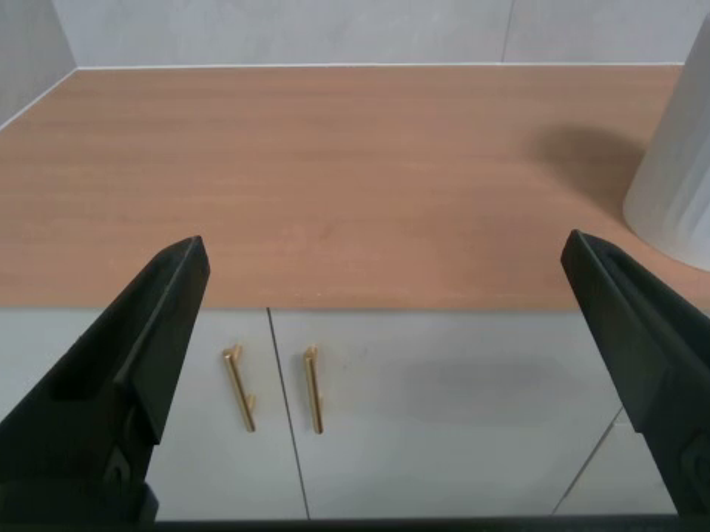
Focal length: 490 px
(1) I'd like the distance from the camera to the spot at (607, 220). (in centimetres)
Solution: 51.7
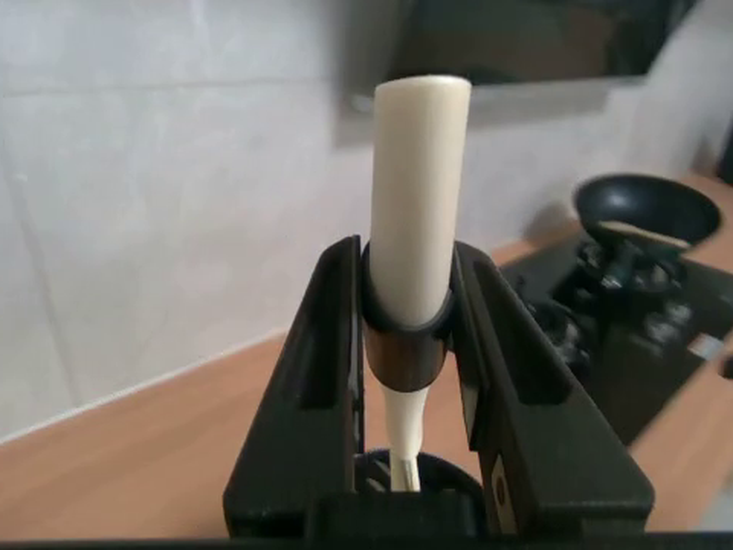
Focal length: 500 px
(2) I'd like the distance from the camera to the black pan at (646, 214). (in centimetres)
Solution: 111.1
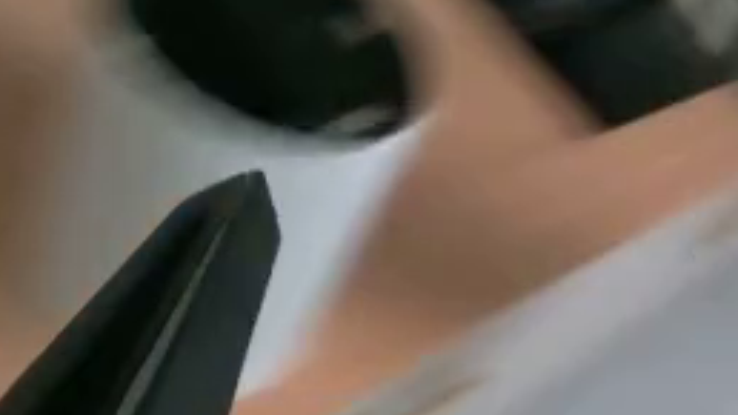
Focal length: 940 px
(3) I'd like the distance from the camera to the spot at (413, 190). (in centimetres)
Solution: 68.1
